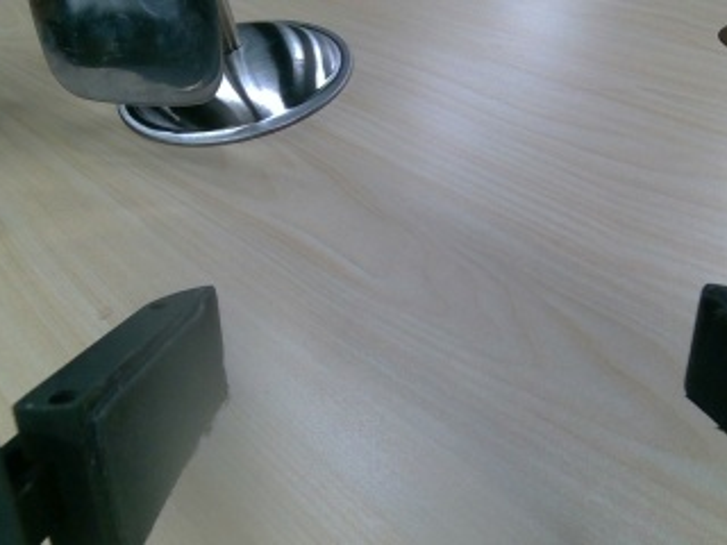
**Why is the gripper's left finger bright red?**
It isn't red; it's black.

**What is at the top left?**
It is a shiny metal object with a round, reflective base.

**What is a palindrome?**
A palindrome is a word or phrase that reads the same forwards and backwards.

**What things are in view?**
Two gripper fingers, a shiny metal object, a wood-grain surface.

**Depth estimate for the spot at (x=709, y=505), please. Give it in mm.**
130

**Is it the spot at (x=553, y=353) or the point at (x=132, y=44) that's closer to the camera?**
spot at (x=553, y=353)

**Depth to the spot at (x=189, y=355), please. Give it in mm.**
82

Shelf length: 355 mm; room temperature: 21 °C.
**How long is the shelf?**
The shelf is 355 mm long.

